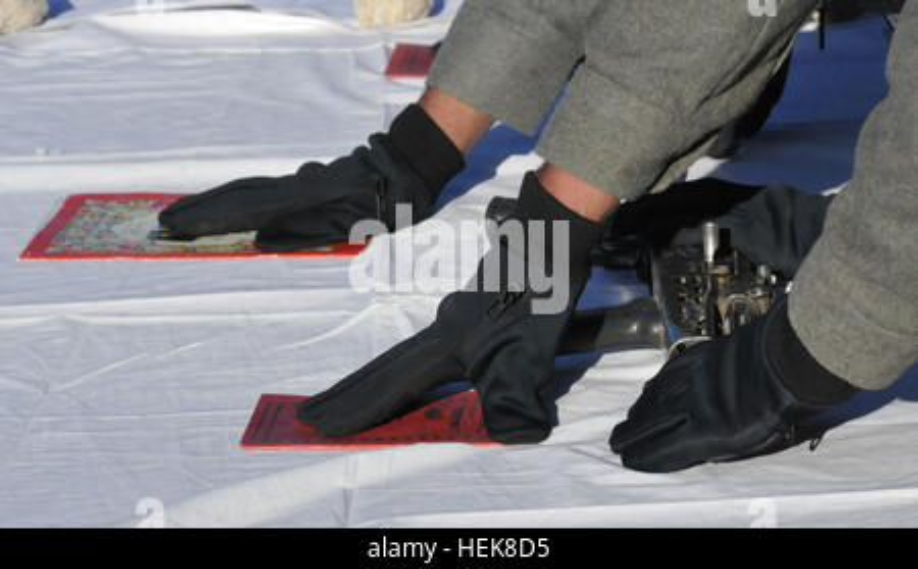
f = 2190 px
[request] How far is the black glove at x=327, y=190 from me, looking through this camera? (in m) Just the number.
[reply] 1.94
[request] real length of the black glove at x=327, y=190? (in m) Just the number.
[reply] 0.27
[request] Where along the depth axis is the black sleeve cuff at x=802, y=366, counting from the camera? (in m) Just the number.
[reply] 1.48
